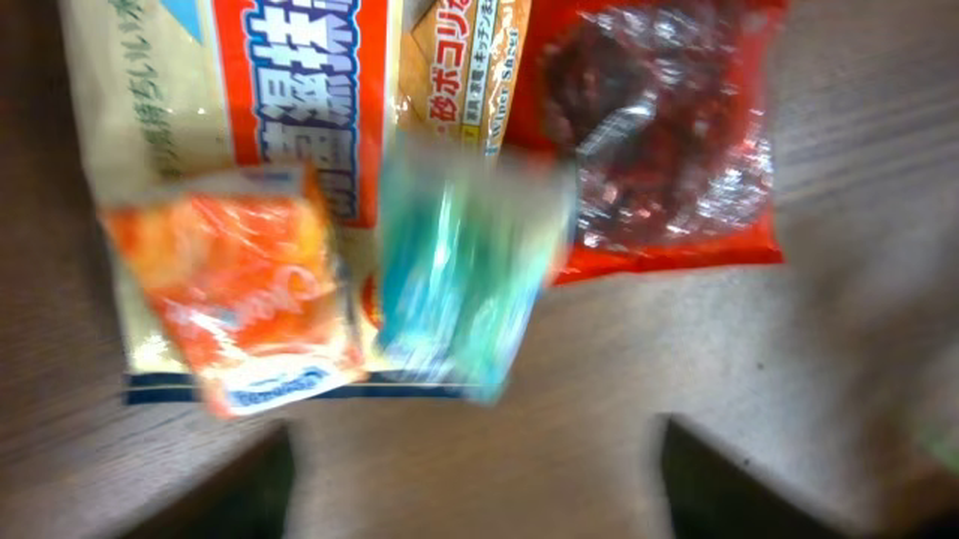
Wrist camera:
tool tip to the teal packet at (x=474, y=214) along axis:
6.1 centimetres
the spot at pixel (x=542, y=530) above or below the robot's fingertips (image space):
below
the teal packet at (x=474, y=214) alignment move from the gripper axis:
0.1 centimetres left, 2.5 centimetres up
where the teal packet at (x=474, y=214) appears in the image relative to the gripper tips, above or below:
above
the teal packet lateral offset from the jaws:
0.1 centimetres left
